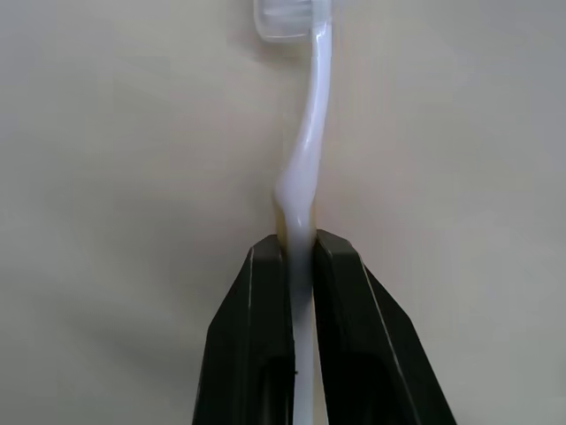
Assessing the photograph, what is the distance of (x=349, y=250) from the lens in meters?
0.076

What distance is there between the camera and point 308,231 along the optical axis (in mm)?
87

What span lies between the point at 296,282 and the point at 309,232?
0.013 meters

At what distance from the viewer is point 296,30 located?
0.310 feet

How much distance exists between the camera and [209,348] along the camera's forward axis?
0.061m

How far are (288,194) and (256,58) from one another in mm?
48

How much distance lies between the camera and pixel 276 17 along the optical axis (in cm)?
9.4

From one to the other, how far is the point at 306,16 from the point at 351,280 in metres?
0.069

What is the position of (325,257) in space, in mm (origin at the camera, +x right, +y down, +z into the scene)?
(10, 10, 75)

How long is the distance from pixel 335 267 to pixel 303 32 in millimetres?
64

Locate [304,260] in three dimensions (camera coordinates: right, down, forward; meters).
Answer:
(0.007, 0.012, 0.085)

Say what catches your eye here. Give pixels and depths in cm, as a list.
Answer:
- toothbrush [305, 169]: 9.0 cm

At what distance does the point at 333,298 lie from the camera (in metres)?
0.067

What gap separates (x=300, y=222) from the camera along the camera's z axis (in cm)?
8.7

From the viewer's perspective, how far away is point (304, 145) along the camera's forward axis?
9.0cm
